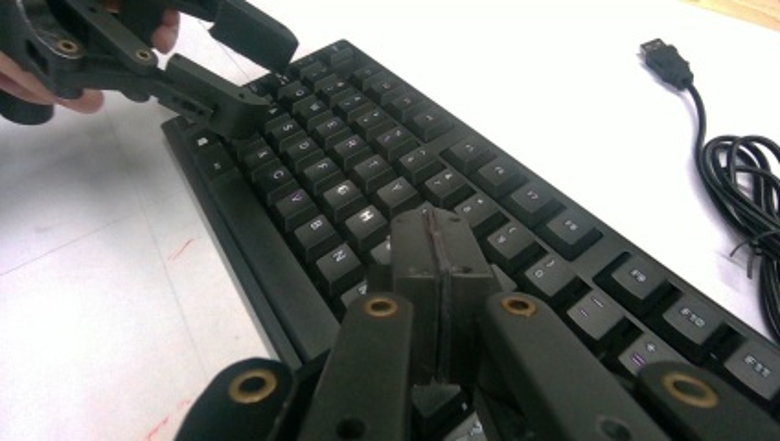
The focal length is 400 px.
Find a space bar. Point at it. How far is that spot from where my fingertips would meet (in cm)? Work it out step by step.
Where the fingertips would meet: pixel (420, 243), depth ≈ 11.2 cm
Space bar: pixel (304, 316), depth ≈ 14.2 cm
Ahead = object depth - fingertip depth = 14.2 - 11.2 = 3.0 cm
Right of the fingertips ≈ -3.9 cm
Down from the fingertips ≈ 2.8 cm
Straight-line distance = √(ahead² + right² + down²) = √(3.0² + (-3.9)² + 2.8²) = 5.7 cm
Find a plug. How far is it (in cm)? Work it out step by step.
Pixel: (665, 61)
Edges: (657, 75), (677, 51)
Span in pixels = √((677 - 657)² + (75 - 51)²) = 31 px
True span ≈ 1.8 cm
Distance = focal length · true span / span in pixels = 400 · 1.8 / 31 = 23.2 cm
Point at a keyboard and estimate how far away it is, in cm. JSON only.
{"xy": [359, 155], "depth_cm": 18.9}
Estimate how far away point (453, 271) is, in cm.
7.8
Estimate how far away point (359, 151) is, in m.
0.189
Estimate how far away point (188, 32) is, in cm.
32.8
